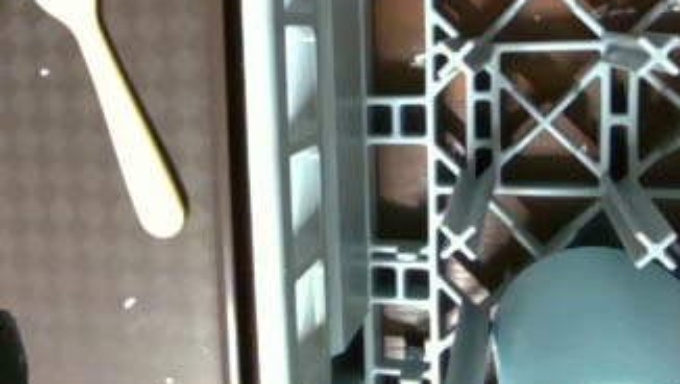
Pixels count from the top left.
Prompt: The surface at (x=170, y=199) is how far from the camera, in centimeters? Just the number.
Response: 31.4

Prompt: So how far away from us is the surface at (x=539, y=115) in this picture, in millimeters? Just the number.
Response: 249

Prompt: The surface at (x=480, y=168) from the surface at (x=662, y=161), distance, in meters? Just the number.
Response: 0.067

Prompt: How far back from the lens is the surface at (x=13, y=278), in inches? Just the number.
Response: 13.8

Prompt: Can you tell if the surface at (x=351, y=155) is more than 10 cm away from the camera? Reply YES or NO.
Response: YES.

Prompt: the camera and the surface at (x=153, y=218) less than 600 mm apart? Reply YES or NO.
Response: YES.

